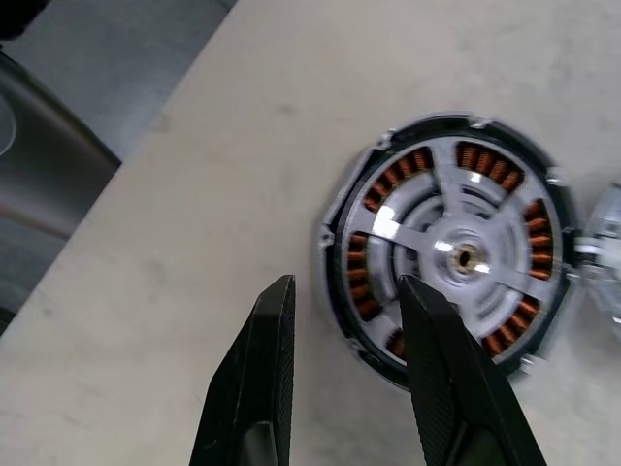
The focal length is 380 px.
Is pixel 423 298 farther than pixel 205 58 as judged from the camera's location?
No

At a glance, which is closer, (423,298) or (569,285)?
(423,298)

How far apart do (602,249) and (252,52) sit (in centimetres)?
12.6

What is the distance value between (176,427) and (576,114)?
186 mm

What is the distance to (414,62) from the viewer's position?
0.447ft

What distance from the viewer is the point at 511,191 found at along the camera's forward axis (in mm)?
120

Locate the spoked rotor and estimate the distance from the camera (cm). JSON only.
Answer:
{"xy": [457, 256], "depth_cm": 11.6}

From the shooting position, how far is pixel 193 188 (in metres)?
0.121

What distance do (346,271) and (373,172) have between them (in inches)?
1.25

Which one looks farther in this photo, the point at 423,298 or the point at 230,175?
the point at 230,175

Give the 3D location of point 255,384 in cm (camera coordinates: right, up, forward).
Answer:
(-0.8, -2.5, 6.4)

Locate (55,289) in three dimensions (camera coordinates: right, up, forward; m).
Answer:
(-0.075, -0.017, 0.114)

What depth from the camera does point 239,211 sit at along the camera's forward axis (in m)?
0.122

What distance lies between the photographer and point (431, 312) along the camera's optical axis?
0.265 feet

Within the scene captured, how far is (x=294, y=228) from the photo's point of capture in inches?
4.90

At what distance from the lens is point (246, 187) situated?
0.123 metres

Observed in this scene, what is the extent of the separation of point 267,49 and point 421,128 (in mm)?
57

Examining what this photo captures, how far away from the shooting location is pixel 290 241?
0.407 feet
